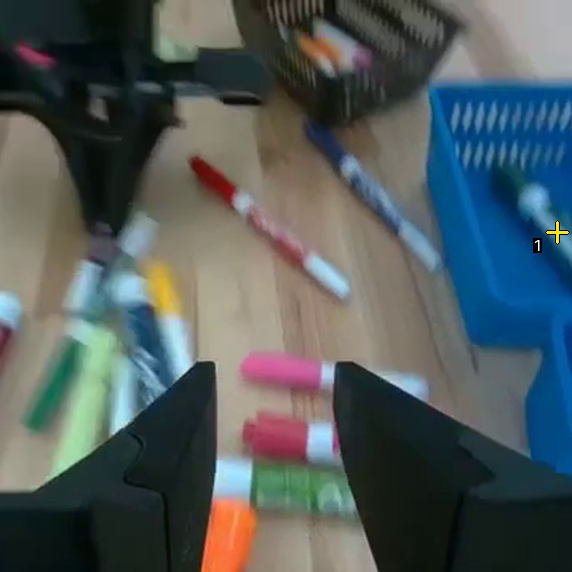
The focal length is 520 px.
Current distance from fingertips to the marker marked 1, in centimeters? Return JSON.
{"answer_cm": 25.0}
